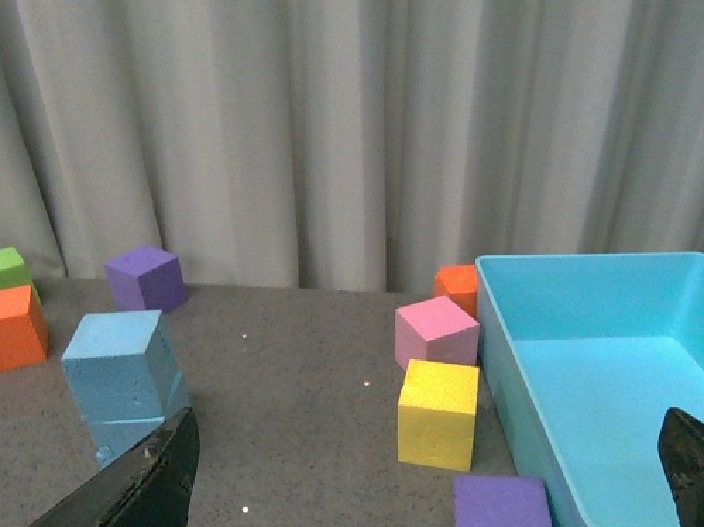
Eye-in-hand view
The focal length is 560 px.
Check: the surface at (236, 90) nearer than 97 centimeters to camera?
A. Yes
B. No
A.

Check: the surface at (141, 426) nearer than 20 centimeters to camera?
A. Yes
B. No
B.

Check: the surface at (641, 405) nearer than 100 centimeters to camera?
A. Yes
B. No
A.

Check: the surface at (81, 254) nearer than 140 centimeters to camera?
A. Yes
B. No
A.

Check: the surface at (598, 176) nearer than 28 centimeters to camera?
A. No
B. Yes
A.

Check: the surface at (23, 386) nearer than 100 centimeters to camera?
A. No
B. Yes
B.

